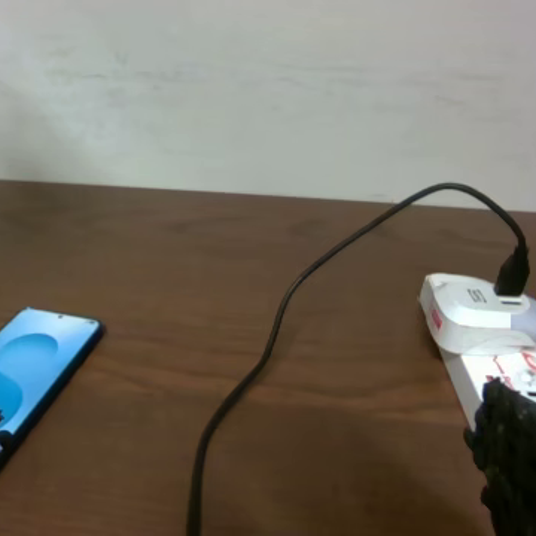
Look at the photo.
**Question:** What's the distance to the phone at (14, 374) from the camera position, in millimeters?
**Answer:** About 324 mm

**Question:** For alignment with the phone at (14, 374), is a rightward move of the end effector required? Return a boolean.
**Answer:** False

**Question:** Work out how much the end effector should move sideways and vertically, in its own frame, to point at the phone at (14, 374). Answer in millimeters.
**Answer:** Left 140 mm, then down 130 mm

